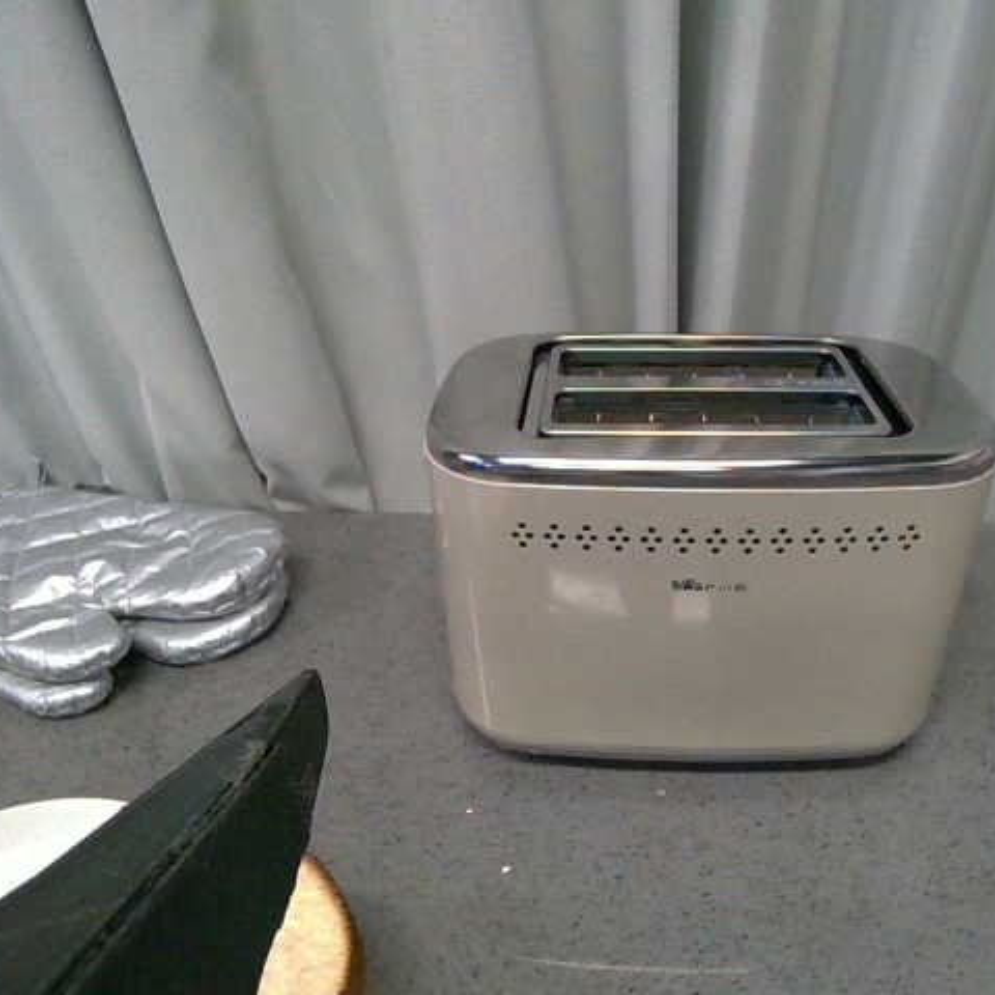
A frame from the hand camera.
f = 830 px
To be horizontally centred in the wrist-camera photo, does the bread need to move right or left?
Right
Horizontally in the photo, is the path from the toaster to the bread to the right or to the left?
Left
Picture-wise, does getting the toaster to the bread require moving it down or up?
Down
